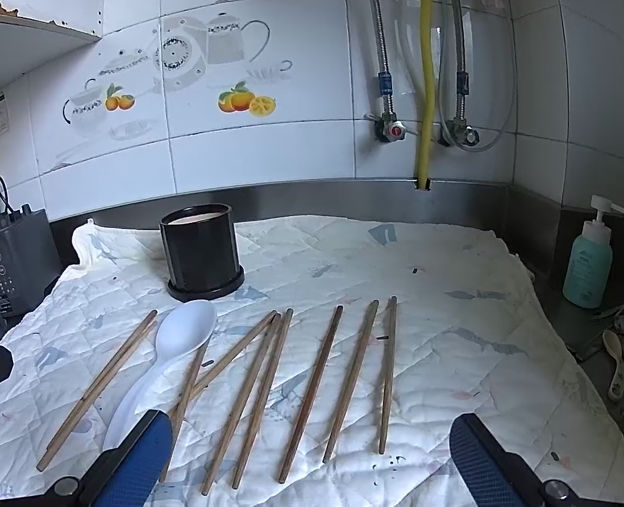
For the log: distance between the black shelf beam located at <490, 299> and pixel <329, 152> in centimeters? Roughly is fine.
Not in view
Tell me the distance from the camera to the white plastic spoon located at <179, 341>. Measure in centimeters. Roughly is fine.
36 cm
From where this photo was taken, how far away is the white quilted cloth located at <449, 318> in centimeters? Roughly is fine.
38 cm
How far are pixel <49, 228> and the black round holder located at <200, 253> from each other in centimeters? Roughly is fine.
39 cm
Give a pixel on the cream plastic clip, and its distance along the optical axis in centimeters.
Can't see any cream plastic clip
Which is nearer to us in this shot, pixel <398, 411> or the soap bottle?
Pixel <398, 411>
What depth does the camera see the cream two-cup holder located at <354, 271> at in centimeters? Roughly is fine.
Cream two-cup holder not visible
Is it pixel <54, 232> or pixel <280, 357> that's farther from the camera?
Pixel <54, 232>
I'd like the distance from the camera to pixel <258, 144>. Measure in centimeters. Roughly is fine.
60 cm
